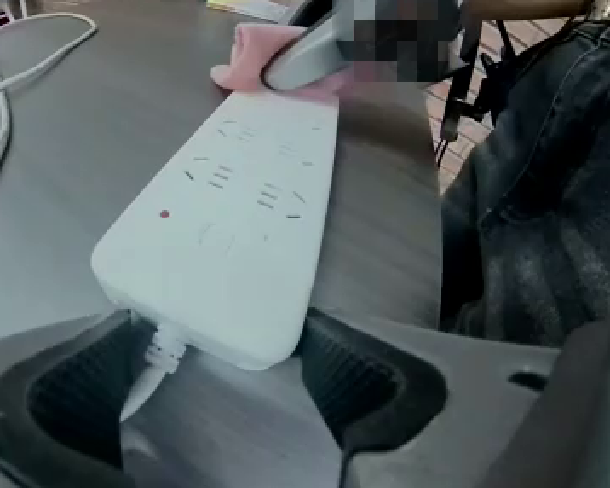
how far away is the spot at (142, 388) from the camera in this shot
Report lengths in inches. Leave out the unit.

3.3

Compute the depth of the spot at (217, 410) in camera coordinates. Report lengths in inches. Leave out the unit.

3.7

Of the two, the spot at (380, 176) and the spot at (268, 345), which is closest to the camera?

spot at (268, 345)

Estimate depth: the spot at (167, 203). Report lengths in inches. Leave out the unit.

3.8

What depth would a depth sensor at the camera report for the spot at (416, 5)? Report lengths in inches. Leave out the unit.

4.6

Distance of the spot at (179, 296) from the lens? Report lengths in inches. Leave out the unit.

3.3

